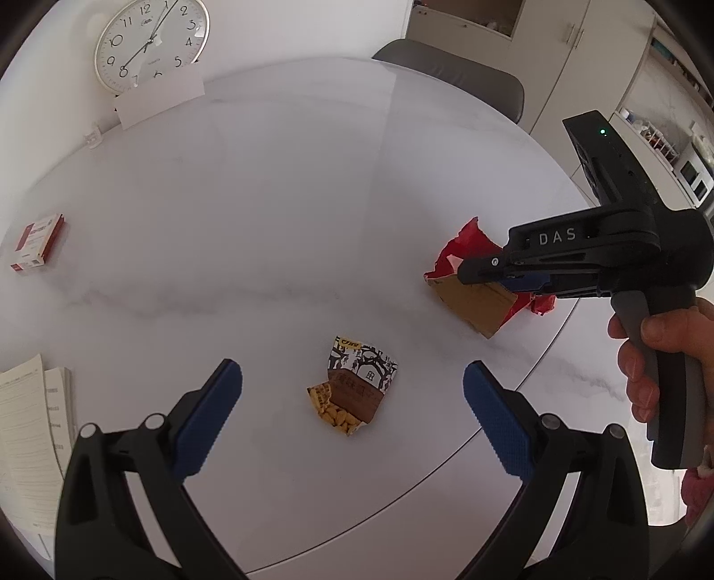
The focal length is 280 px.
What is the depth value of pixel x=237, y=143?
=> ~31.5 cm
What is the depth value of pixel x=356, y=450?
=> ~17.1 cm
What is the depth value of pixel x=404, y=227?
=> ~27.0 cm
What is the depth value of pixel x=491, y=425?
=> ~8.1 cm
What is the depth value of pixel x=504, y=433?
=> ~7.2 cm
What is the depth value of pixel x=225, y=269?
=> ~22.5 cm
